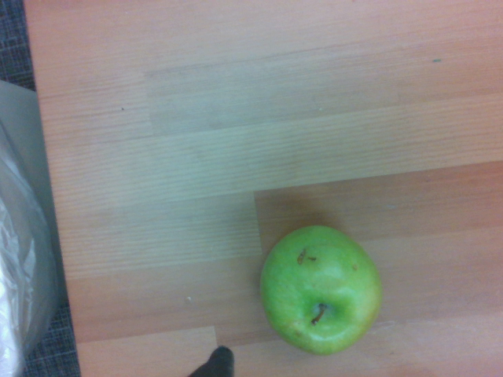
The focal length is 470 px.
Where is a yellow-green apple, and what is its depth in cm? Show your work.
Position in the image: (321, 290)
Edges: (269, 255), (370, 326)
Span in pixels = √((370 - 269)² + (326 - 255)²) = 123 px
Actual span ≈ 6.6 cm
Depth = focal length × actual span / span in pixels = 470 × 6.6 / 123 = 25.2 cm
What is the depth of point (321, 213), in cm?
29.6
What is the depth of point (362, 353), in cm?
29.6
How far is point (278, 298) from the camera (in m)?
0.255
